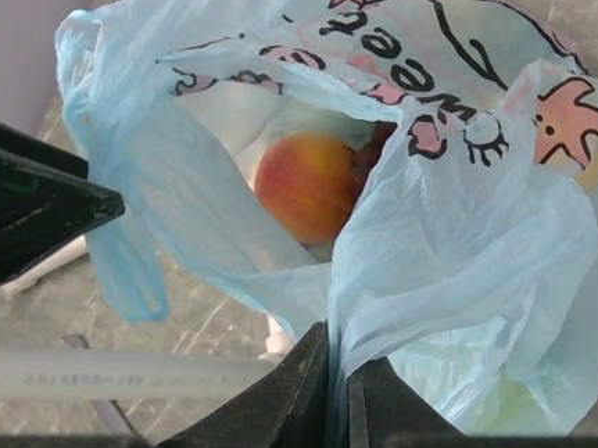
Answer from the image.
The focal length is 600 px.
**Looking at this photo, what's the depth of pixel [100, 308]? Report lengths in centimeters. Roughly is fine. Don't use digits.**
sixty-two centimetres

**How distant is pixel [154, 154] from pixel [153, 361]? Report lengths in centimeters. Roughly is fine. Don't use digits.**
eleven centimetres

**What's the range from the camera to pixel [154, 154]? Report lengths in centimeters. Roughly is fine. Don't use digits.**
thirty-four centimetres

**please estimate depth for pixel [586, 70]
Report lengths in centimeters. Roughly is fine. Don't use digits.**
thirty-six centimetres

